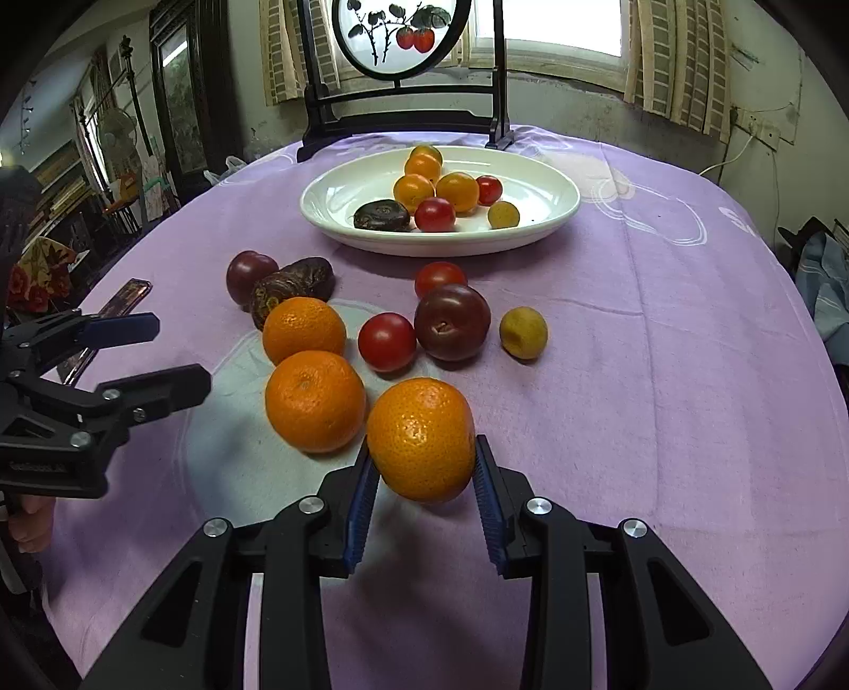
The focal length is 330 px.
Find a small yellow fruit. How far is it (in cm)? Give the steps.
Pixel: (523, 333)
Edges: (523, 306), (523, 362)
Size in the image = 362 − 306 = 56 px
Physical size ≈ 2.9 cm
Distance from the camera = focal length × physical size ÷ size in the image = 330 × 2.9 ÷ 56 = 17.1 cm
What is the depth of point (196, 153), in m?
1.079
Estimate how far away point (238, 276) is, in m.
0.195
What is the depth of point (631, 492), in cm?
11.7
